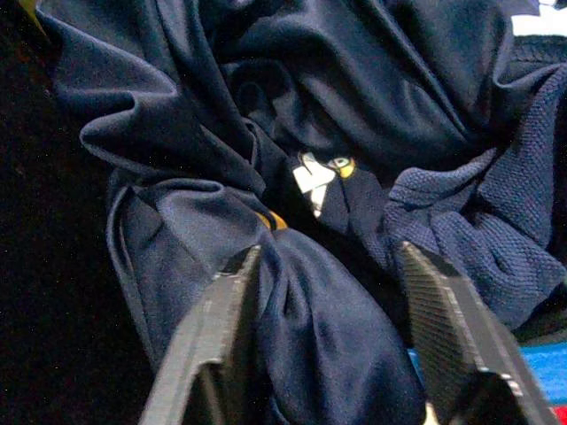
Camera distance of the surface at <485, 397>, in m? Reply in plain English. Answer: About 0.065 m from the camera.
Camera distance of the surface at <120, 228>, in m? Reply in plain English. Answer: About 0.140 m from the camera.
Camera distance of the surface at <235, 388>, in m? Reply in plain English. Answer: About 0.074 m from the camera.
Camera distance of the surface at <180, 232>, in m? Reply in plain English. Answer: About 0.114 m from the camera.
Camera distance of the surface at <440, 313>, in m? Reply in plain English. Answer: About 0.076 m from the camera.
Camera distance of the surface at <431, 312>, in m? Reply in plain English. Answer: About 0.081 m from the camera.
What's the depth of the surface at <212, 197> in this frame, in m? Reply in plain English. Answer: The camera is 0.123 m from the surface at <212, 197>.
